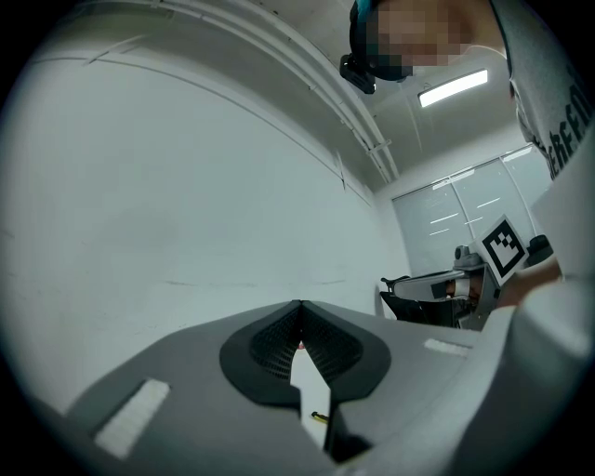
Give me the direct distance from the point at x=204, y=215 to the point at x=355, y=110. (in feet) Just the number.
6.1
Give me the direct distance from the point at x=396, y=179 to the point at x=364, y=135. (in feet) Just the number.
4.1
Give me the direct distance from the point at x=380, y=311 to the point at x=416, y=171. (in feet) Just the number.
7.7
